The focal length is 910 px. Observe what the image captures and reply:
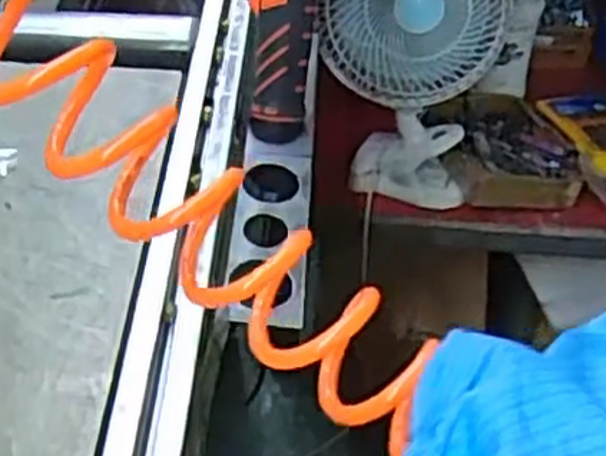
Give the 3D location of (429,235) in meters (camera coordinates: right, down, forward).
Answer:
(0.145, 0.006, 1.113)

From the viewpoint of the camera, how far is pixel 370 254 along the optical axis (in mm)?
1127

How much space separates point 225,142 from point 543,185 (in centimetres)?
57.4

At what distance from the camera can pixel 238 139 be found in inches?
25.44

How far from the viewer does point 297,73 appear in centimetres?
65.6

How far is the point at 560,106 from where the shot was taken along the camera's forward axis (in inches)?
47.36

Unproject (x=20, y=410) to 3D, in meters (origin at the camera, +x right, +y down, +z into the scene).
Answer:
(-0.149, 0.095, 0.485)

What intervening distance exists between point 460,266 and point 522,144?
167 mm

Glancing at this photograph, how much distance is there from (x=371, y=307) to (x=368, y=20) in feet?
1.995

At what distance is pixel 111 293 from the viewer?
0.539 meters

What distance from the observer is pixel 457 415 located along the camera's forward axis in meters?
0.366

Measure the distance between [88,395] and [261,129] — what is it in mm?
251

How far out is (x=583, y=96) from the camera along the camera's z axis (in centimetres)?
121.8

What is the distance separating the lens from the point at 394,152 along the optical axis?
109.8cm

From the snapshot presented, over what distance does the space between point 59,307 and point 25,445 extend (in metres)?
0.088

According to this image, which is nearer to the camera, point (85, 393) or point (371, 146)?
point (85, 393)

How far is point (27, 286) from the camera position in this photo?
0.542m

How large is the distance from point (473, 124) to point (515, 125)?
0.051m

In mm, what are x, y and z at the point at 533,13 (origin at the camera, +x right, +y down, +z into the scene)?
(286, -269, 1157)

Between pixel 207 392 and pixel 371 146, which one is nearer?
pixel 207 392
